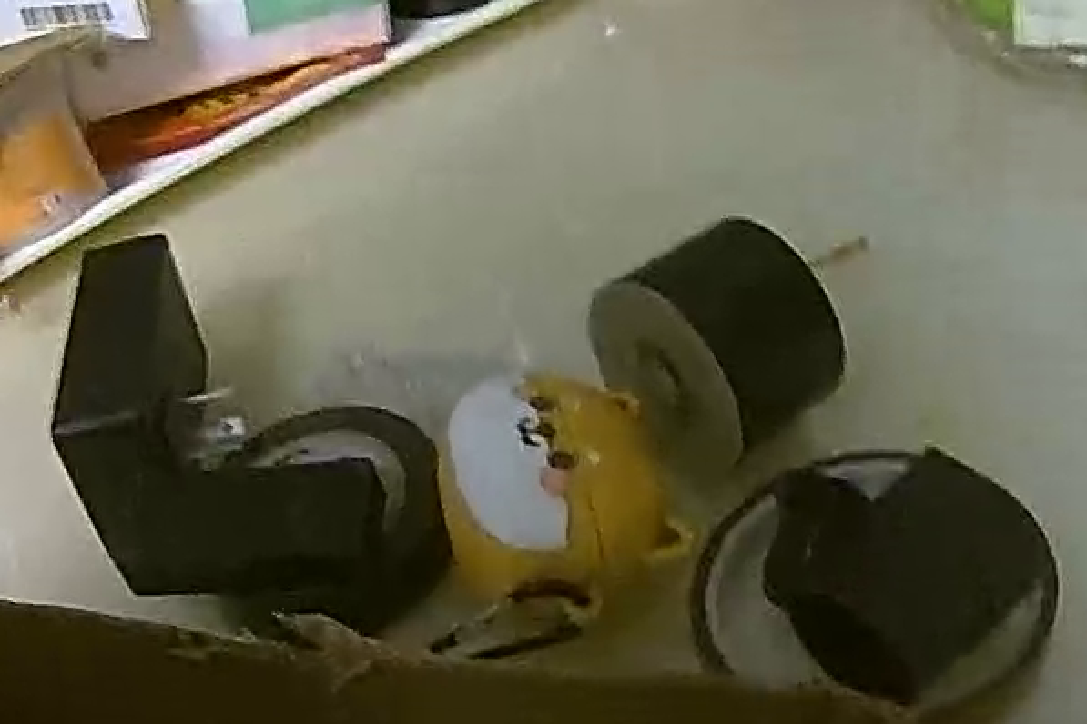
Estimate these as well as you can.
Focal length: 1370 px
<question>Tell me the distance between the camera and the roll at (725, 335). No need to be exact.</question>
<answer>~33 cm.</answer>
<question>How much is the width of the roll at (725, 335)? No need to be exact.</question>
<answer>~6 cm.</answer>
